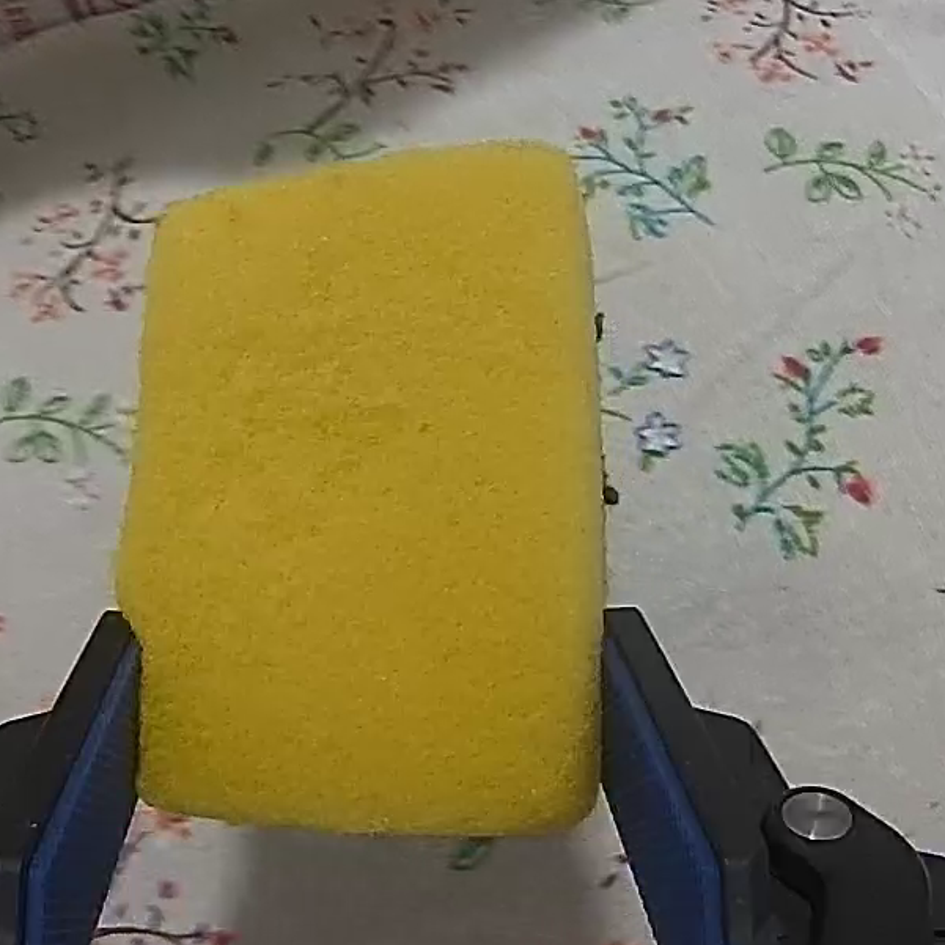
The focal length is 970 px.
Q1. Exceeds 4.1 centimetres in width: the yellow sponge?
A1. Yes

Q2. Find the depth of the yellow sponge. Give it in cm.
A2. 10.9

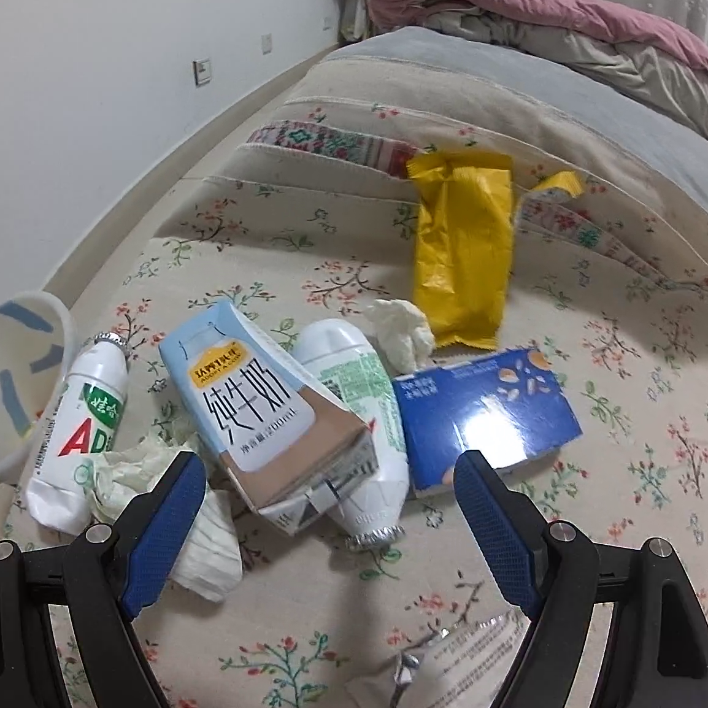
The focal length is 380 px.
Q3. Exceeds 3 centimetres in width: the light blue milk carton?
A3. Yes

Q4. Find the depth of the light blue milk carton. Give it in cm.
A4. 14.6

